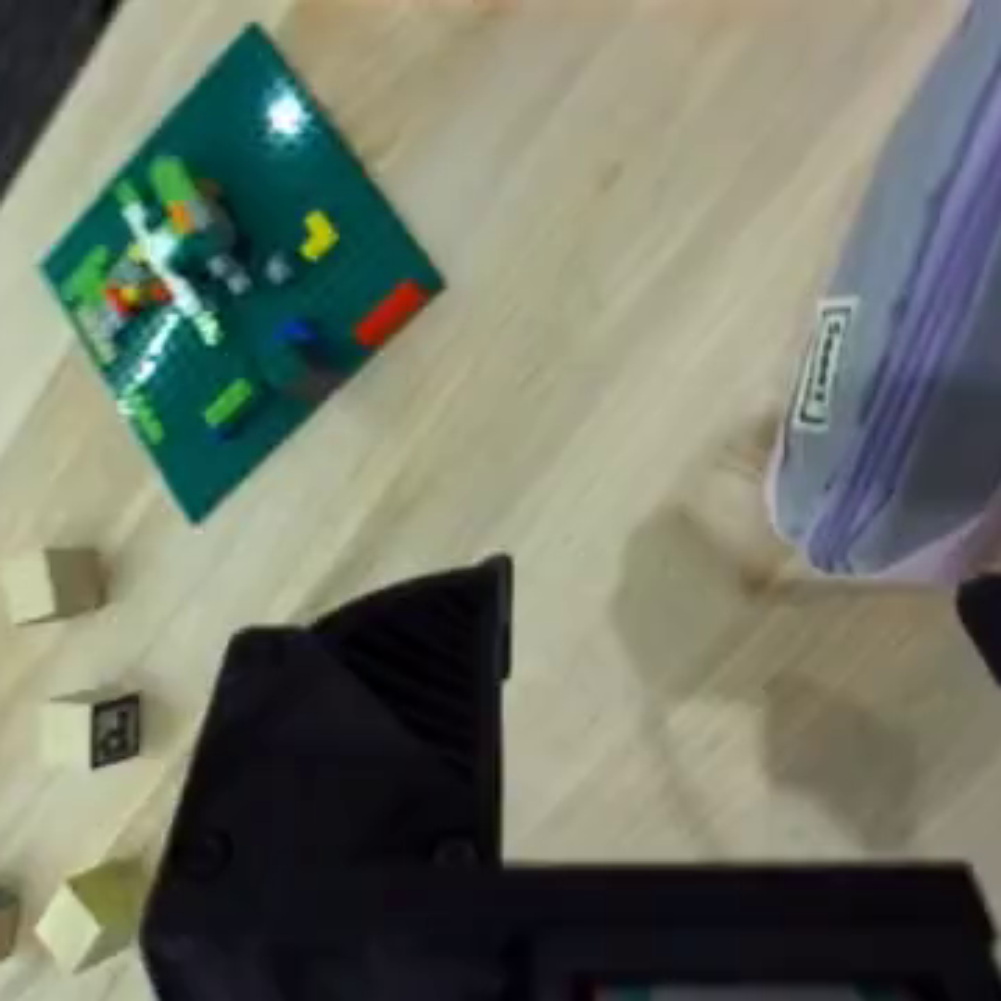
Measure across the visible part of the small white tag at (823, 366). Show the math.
True size ≈ 4.0 cm
Endpoints: (808, 430), (840, 298)
Size in pixels = √((840 − 808)² + (430 − 298)²) = 136 px
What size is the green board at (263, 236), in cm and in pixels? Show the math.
True size ≈ 15.8 cm
Endpoints: (108, 385), (350, 154)
Size in pixels = √((350 − 108)² + (385 − 154)²) = 335 px
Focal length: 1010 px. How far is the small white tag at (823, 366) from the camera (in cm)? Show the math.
Depth = focal length × true size / size in pixels = 1010 × 4.0 / 136 = 29.7 cm
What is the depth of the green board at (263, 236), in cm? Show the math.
Depth = focal length × true size / size in pixels = 1010 × 15.8 / 335 = 47.6 cm
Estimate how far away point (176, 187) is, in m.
0.432
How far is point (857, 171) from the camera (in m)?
0.350
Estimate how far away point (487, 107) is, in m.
0.406
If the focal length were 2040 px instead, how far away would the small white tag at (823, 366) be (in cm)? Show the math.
Depth = focal length × true size / size in pixels = 2040 × 4.0 / 136 = 60.0 cm
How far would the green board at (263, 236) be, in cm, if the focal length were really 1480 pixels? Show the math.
Depth = focal length × true size / size in pixels = 1480 × 15.8 / 335 = 69.8 cm
